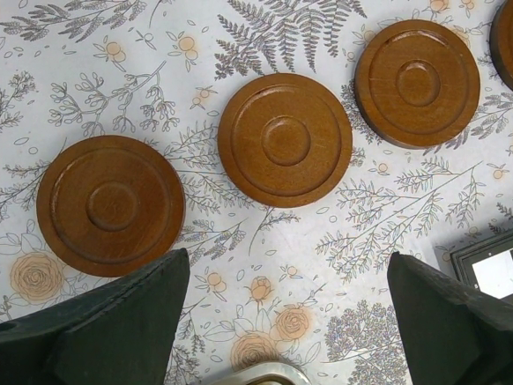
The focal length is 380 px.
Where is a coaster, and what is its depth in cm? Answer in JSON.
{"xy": [111, 203], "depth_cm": 29.3}
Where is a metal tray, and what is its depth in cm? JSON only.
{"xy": [277, 378], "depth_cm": 30.5}
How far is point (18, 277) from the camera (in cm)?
29.2
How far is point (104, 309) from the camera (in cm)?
8.5
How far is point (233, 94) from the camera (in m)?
0.31
